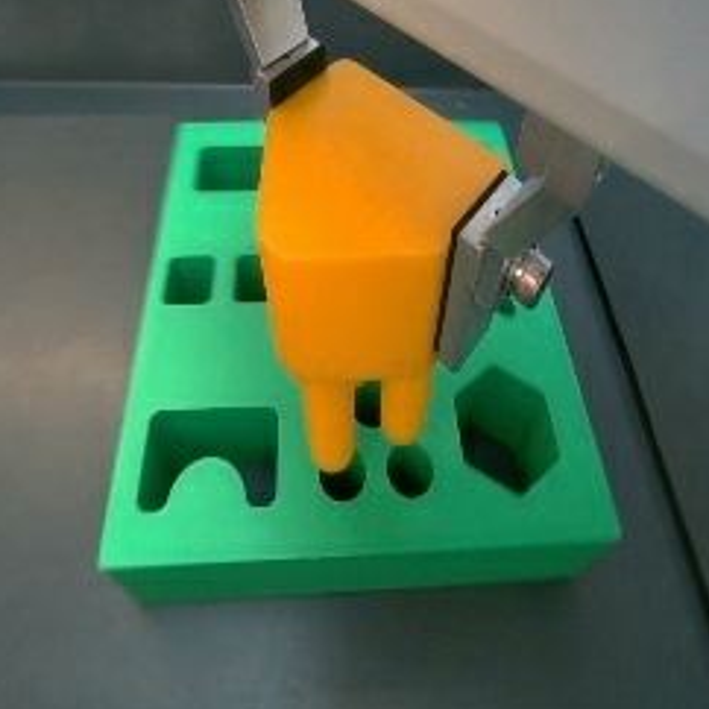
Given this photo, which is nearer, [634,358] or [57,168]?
[634,358]

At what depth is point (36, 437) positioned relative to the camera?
0.26 m

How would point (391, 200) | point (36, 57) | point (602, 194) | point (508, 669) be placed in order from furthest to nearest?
point (36, 57), point (602, 194), point (508, 669), point (391, 200)

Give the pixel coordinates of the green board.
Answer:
(188, 364)

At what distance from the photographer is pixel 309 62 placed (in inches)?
5.63

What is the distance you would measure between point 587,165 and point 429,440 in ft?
0.47

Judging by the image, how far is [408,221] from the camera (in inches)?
4.47

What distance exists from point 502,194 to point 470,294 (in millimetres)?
22

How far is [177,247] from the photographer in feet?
0.87

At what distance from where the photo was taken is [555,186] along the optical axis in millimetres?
96

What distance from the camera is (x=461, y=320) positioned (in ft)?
0.39

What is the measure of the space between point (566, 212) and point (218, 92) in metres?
0.39

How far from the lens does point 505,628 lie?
0.760 feet

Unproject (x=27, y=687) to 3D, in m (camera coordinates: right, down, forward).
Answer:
(-0.152, 0.116, 0.210)

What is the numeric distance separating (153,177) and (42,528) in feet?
0.70

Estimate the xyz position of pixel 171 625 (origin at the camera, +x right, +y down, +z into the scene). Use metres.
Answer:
(-0.091, 0.101, 0.225)

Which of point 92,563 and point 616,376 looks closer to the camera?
point 92,563

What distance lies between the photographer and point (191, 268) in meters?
0.27
